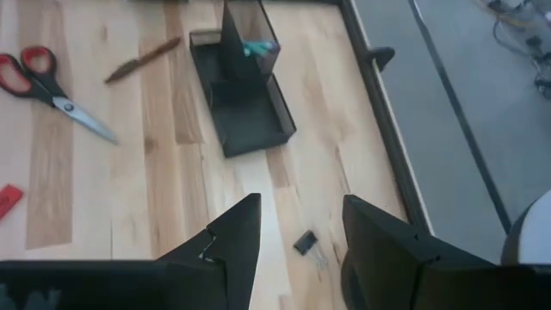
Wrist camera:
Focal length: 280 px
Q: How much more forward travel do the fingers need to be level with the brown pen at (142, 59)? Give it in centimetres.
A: approximately 36.4 cm
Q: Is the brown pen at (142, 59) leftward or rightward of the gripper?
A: left
